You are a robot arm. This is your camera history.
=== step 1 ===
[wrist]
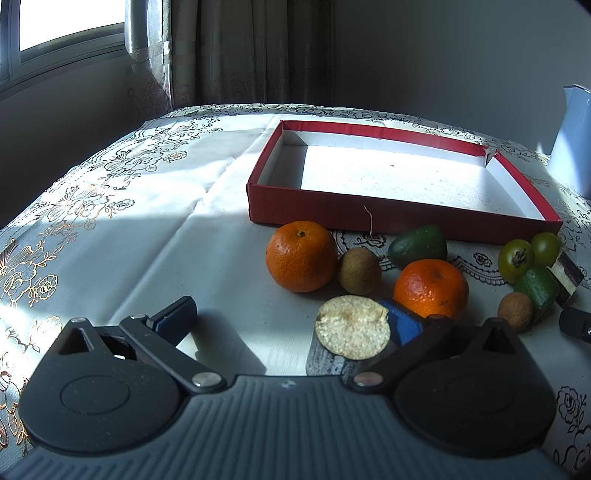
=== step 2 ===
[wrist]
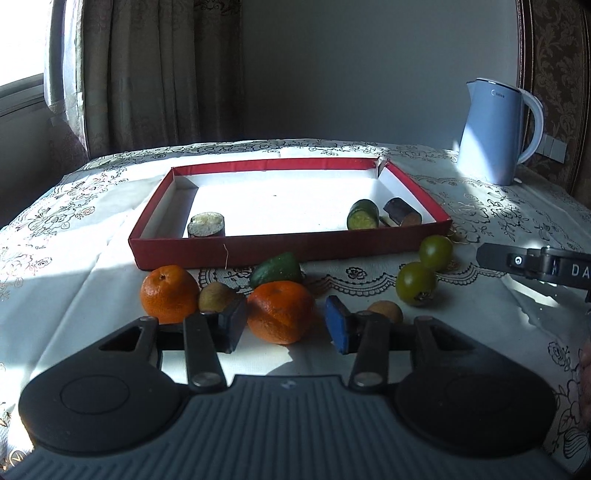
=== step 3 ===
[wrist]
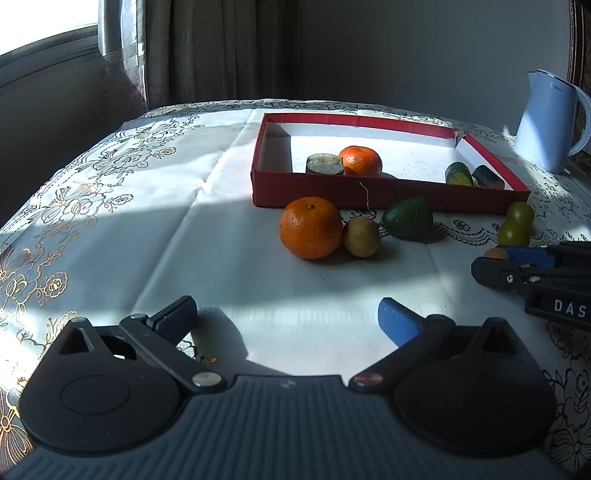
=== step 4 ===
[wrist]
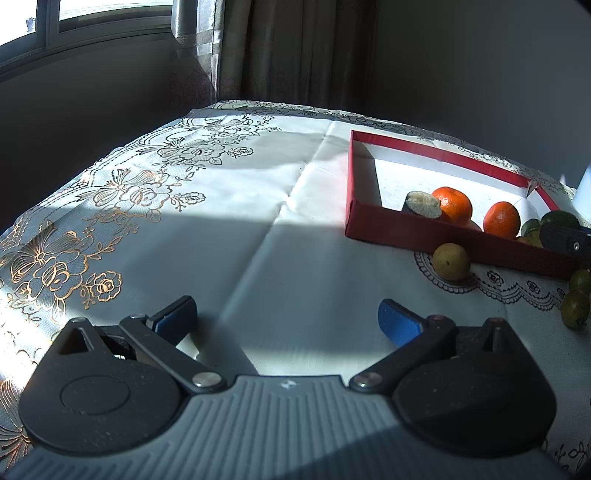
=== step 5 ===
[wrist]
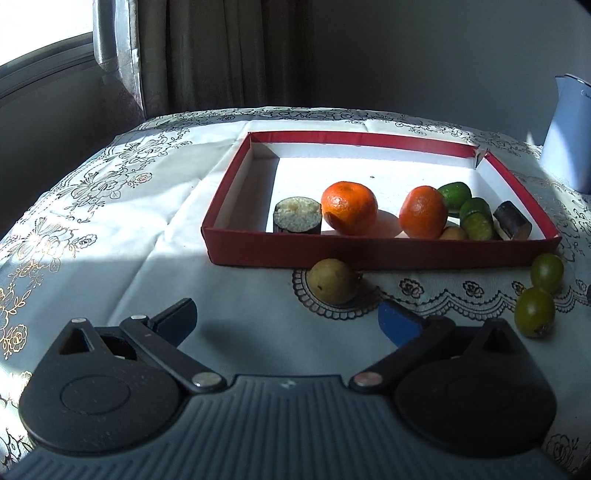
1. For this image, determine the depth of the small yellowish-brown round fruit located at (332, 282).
Approx. 0.154 m
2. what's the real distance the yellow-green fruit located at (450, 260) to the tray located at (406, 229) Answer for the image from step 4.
Approx. 0.042 m
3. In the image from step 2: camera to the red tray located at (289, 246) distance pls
Approx. 0.231 m
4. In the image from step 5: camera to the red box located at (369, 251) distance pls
Approx. 0.173 m
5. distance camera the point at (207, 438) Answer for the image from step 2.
Approx. 0.041 m
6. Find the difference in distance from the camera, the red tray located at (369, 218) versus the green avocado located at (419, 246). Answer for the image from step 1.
Approx. 0.032 m
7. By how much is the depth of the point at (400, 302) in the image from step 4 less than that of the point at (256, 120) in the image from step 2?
1.108 m
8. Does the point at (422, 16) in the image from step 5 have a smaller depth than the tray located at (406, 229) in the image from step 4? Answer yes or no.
No
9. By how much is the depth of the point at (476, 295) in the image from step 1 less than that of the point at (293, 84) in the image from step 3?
1.057 m
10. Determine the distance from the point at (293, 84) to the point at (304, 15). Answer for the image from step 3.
Approx. 0.376 m
